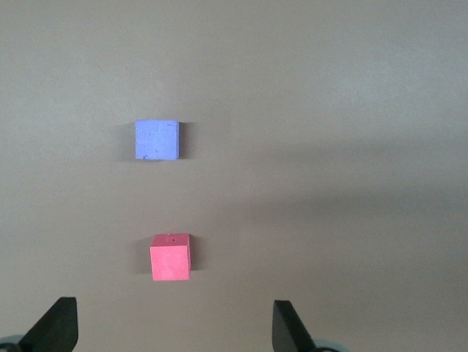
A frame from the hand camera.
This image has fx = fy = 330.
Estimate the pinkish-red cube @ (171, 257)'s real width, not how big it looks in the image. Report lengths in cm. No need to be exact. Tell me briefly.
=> The span of the pinkish-red cube @ (171, 257) from edge to edge is 6cm.
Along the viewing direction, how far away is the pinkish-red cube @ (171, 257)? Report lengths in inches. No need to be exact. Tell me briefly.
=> The distance between the lens and the pinkish-red cube @ (171, 257) is 21in.
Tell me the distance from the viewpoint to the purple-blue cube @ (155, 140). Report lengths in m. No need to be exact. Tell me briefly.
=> From the viewpoint of this photo, the purple-blue cube @ (155, 140) is 0.50m away.
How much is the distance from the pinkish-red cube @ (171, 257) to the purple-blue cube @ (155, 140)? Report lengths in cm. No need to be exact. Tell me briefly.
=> The straight-line distance between the pinkish-red cube @ (171, 257) and the purple-blue cube @ (155, 140) is 19cm.
